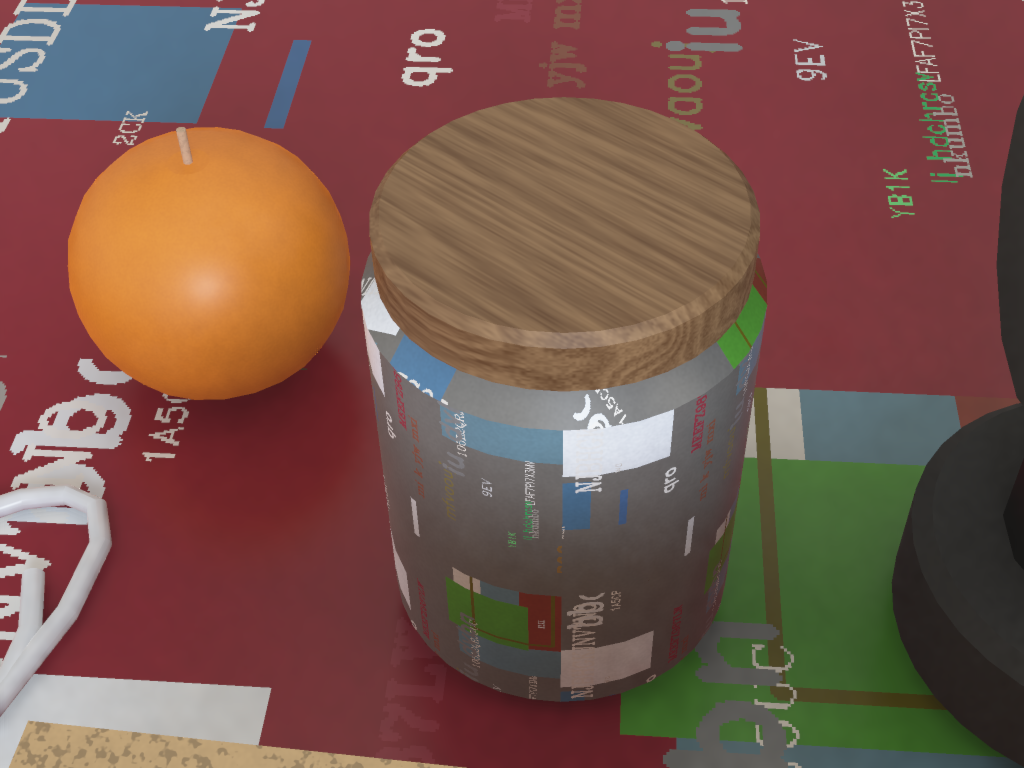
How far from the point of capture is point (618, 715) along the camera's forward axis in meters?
0.333

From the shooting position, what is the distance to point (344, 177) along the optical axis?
0.479m

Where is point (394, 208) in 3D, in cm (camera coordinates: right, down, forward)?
(-2.3, -3.4, 27.6)

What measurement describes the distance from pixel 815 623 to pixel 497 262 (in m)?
0.142

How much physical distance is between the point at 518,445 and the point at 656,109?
26.7cm

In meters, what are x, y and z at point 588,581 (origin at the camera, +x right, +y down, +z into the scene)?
(0.016, 0.041, 0.296)

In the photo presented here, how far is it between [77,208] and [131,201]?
118mm

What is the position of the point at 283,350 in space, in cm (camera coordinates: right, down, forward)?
(-6.1, -0.9, 37.6)

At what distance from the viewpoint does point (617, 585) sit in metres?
0.299

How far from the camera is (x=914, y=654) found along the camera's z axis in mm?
335

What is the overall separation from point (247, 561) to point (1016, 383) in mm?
196

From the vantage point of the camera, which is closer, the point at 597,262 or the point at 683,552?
the point at 597,262

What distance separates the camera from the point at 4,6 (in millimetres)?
561

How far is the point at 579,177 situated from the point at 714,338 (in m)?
0.044

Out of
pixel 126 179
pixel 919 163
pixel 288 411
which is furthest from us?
pixel 919 163

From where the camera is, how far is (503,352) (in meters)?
0.254

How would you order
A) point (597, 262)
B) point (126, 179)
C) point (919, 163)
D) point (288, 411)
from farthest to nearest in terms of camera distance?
point (919, 163), point (288, 411), point (126, 179), point (597, 262)

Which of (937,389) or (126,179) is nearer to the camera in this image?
(126,179)

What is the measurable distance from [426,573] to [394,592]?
45mm

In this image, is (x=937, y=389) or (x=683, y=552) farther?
(x=937, y=389)

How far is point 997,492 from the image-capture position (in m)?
0.333

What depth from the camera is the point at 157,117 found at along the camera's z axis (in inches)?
19.92

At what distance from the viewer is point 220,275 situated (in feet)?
1.176
